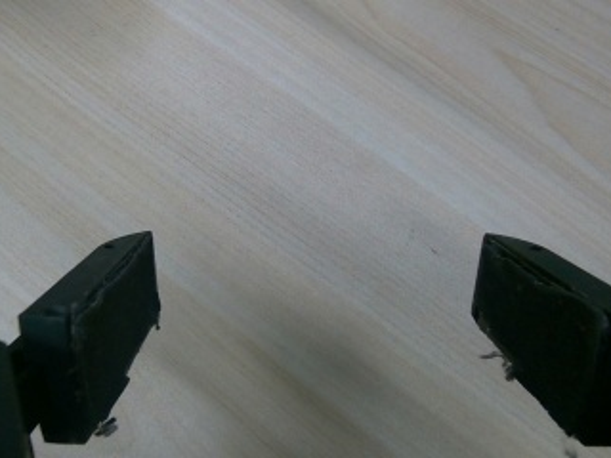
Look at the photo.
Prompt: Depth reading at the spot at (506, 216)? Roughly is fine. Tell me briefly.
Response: Depth: 15 centimetres.

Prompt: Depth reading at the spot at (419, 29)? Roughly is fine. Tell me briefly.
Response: Depth: 17 centimetres.

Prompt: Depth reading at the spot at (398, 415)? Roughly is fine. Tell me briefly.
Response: Depth: 13 centimetres.

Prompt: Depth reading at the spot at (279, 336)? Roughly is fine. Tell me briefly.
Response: Depth: 14 centimetres.

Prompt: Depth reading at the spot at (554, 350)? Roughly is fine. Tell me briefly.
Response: Depth: 7 centimetres.

